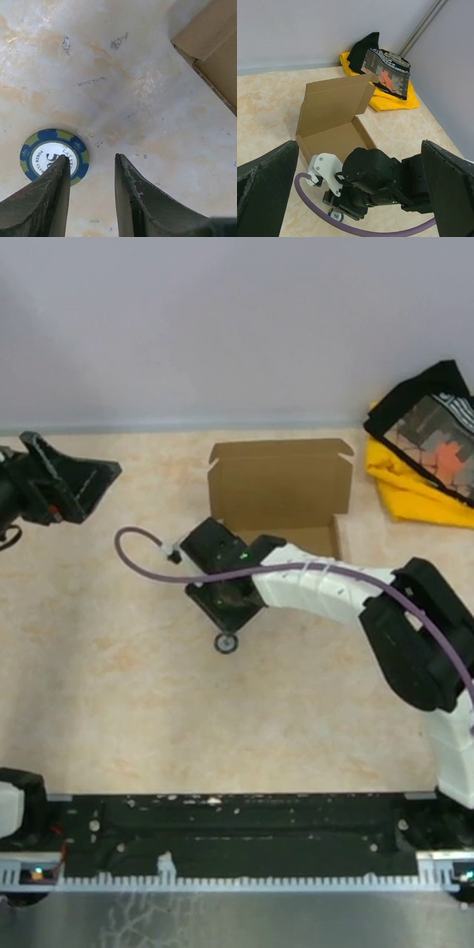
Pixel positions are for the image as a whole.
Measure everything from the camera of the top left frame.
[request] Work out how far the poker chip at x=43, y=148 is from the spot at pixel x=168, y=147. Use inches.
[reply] ~2.8 inches
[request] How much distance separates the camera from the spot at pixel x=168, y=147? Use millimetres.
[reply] ~167 millimetres
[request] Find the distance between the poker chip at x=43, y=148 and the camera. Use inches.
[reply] ~6.2 inches
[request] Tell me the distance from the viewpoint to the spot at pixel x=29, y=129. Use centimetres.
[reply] ~15.4 centimetres
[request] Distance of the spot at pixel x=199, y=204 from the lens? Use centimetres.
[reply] ~18.7 centimetres
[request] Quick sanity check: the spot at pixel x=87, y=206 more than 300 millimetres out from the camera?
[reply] No
